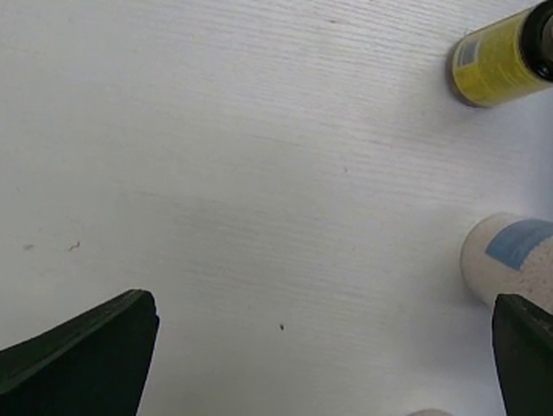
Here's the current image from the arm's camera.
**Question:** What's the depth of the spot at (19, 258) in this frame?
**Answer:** Roughly 37.0 cm from the viewpoint.

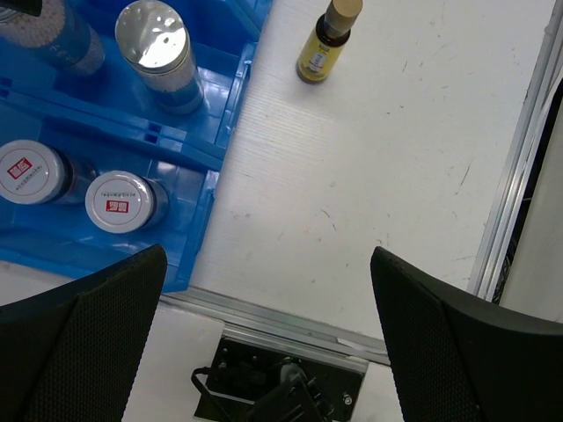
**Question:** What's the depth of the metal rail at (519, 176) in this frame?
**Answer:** Roughly 49.6 cm from the viewpoint.

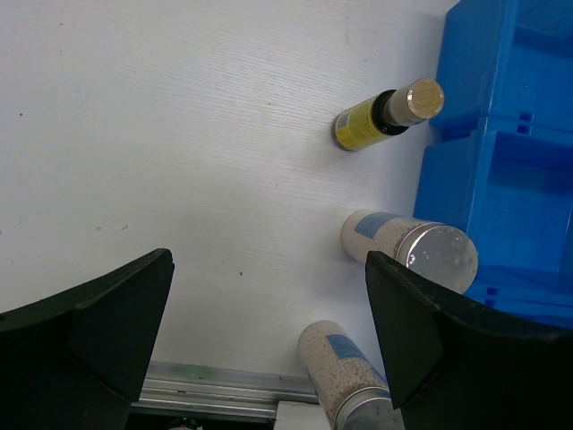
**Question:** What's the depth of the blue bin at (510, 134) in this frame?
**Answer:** Roughly 29.6 cm from the viewpoint.

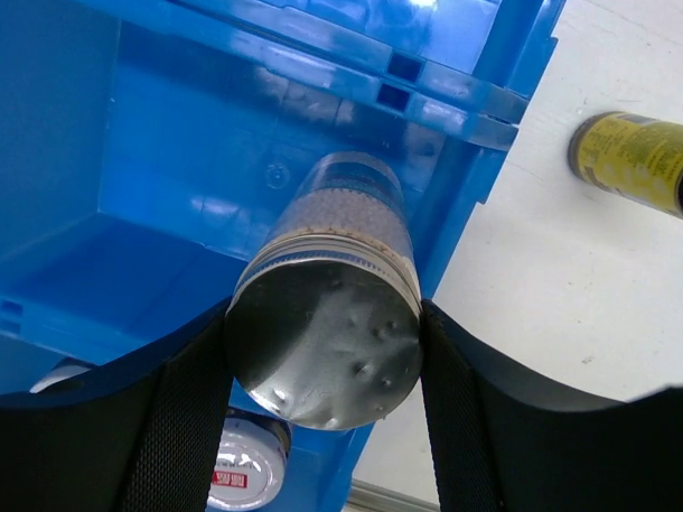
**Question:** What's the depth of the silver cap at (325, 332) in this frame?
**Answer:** Roughly 12.1 cm from the viewpoint.

